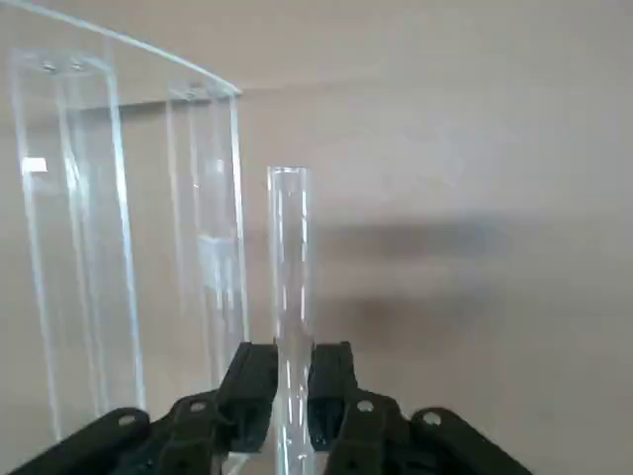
From where the picture was taken, the upright thermometer at [291, 297] is about 332 millimeters away.
Seen from the camera, the surface at [19, 175] lies at a depth of 373 millimeters.
The surface at [560, 415] has a depth from the camera of 303 millimeters.
Of the surface at [511, 119] and the surface at [232, 199], the shallower in depth is the surface at [511, 119].
Measured from the camera, the surface at [168, 147] is 342 millimeters away.
